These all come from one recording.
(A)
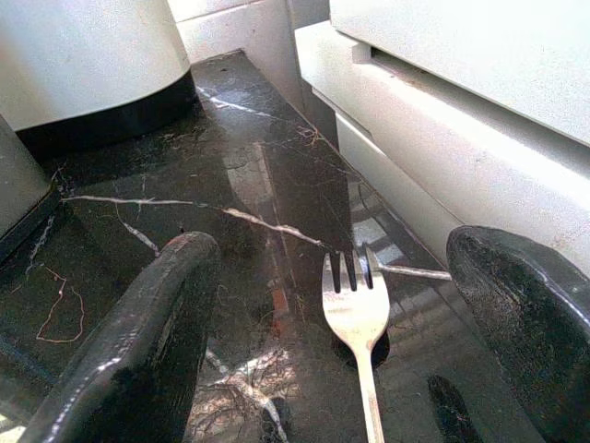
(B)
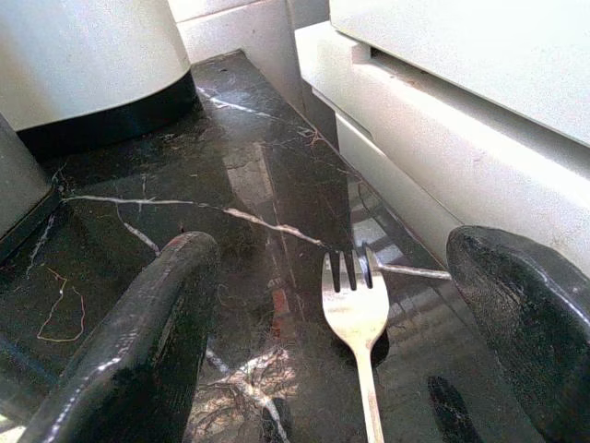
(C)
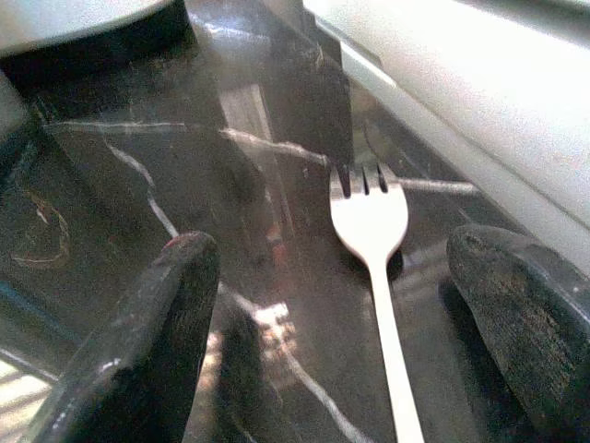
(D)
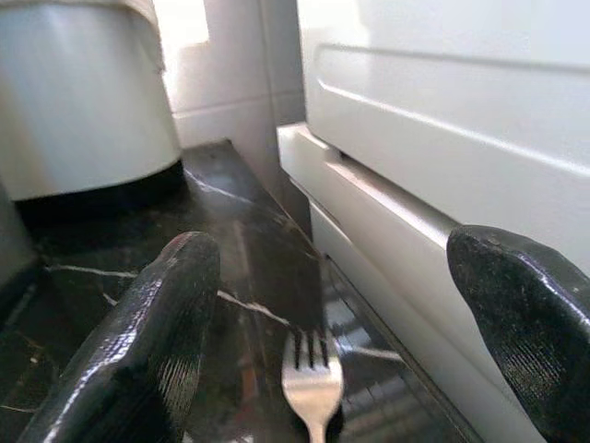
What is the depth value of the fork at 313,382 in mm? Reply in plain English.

Looks like 157mm.

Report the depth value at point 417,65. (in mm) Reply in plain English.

Roughly 200mm from the viewpoint.

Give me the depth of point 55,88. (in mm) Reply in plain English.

Close to 291mm.

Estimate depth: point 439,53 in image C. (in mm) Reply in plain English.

About 202mm.

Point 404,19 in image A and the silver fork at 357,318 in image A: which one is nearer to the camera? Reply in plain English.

The silver fork at 357,318 in image A sits closer.

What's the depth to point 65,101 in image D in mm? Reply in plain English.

It's roughly 297mm from the lens.

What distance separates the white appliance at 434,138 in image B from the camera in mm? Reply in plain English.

216mm.

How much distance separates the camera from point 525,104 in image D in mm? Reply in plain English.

146mm, roughly.

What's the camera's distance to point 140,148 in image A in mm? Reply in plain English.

The depth is 303mm.

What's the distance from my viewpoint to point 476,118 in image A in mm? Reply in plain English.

Around 185mm.

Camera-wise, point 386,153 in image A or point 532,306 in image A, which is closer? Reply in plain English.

Looks like point 532,306 in image A.

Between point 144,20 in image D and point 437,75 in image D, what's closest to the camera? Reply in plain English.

Should be point 437,75 in image D.

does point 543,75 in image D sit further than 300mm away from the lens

Nope

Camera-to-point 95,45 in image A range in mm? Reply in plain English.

Around 278mm.

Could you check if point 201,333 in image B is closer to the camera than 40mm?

Nope

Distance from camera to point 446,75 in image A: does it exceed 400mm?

Nope

